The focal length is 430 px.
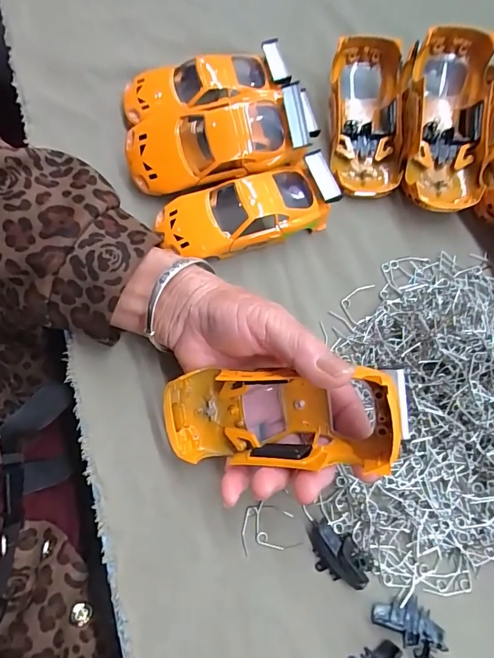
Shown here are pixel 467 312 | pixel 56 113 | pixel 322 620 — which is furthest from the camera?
pixel 56 113

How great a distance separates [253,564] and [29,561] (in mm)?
154

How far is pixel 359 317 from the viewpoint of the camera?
30.8 centimetres

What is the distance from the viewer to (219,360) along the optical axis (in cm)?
25.3

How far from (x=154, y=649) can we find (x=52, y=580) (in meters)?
0.112

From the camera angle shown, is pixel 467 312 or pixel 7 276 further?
pixel 467 312

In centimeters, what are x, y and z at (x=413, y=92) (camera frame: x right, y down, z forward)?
(12.6, -17.8, 32.2)

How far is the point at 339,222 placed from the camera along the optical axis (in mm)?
339

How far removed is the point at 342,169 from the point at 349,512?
0.844 ft

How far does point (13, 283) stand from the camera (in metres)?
0.266

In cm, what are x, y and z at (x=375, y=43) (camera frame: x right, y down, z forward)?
(10.5, -23.4, 35.0)

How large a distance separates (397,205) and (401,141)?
0.163ft

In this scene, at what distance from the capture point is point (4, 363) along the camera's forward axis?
351mm

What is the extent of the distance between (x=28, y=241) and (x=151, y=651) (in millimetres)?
247

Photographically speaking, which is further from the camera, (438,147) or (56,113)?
(56,113)

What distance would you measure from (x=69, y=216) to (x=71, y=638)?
305 millimetres

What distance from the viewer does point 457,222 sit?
33.9 centimetres

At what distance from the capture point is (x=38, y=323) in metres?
0.389

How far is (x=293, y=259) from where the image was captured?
0.327m

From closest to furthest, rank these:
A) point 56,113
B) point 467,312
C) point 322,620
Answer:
point 322,620, point 467,312, point 56,113

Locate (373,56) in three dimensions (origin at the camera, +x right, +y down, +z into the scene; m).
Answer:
(0.107, -0.230, 0.360)

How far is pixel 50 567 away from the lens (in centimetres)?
31.1

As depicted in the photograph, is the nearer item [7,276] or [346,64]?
[7,276]
